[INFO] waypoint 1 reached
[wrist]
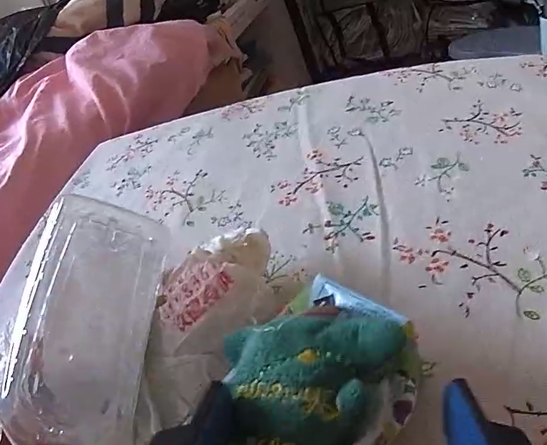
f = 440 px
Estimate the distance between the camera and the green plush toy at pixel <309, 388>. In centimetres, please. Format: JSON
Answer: {"estimate_cm": 10.9}
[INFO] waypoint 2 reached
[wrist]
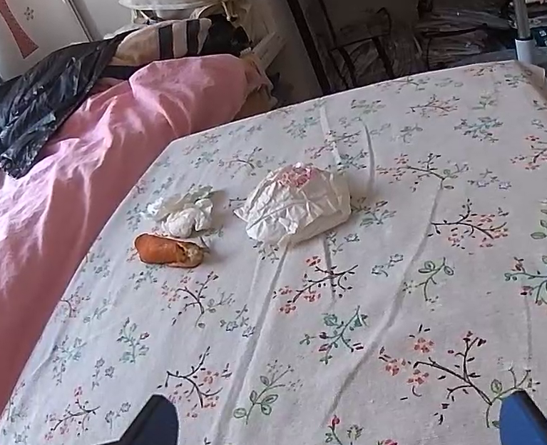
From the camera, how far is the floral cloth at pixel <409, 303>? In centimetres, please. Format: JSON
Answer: {"estimate_cm": 24.8}
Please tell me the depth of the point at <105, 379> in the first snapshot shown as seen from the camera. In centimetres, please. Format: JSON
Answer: {"estimate_cm": 15.2}
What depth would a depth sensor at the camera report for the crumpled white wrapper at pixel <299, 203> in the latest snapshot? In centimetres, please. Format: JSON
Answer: {"estimate_cm": 34.2}
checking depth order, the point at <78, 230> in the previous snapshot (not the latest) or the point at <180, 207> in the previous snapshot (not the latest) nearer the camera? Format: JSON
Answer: {"estimate": "point at <78, 230> in the previous snapshot (not the latest)"}
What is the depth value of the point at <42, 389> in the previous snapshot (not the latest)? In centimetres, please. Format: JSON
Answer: {"estimate_cm": 14.1}
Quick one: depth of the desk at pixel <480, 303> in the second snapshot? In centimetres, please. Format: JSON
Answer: {"estimate_cm": 22.4}
